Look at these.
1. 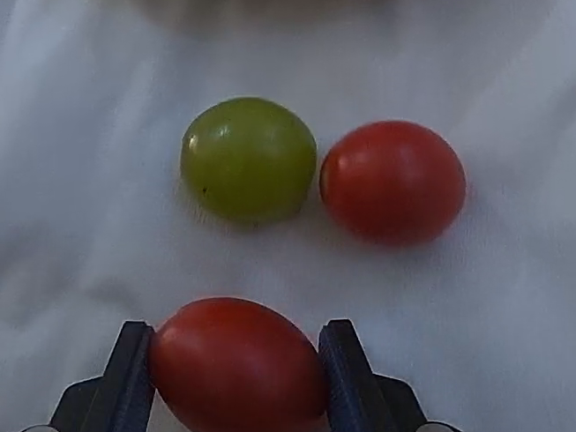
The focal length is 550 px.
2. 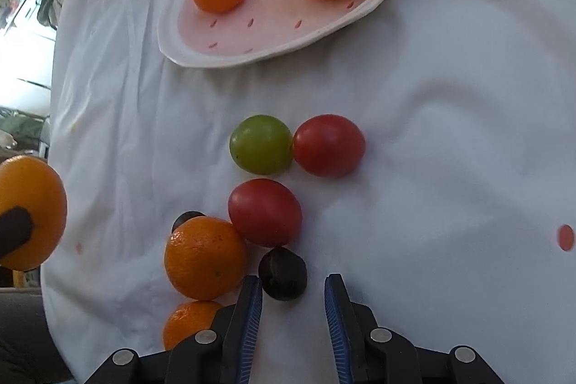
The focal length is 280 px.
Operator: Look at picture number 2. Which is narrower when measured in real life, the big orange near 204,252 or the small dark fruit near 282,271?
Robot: the small dark fruit
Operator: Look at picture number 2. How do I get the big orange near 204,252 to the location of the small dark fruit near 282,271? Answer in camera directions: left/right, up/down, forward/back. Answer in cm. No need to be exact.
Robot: right: 4 centimetres; down: 1 centimetre; back: 1 centimetre
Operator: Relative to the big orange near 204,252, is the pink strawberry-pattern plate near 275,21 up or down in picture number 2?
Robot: up
